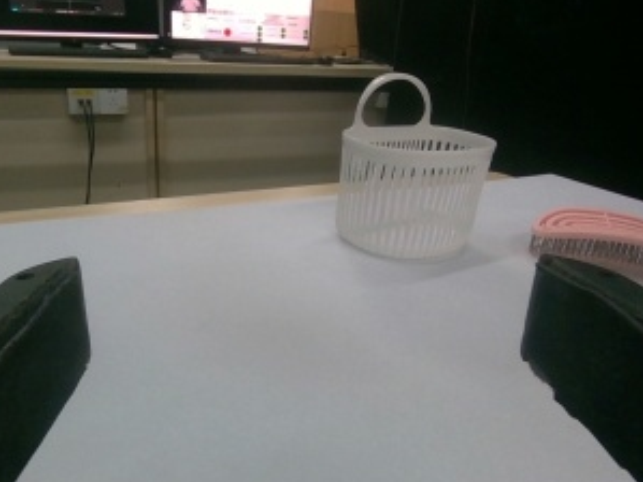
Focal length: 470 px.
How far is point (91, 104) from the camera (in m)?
1.38
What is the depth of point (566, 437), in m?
0.23
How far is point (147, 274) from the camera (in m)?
0.35
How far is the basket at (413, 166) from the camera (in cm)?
38.6
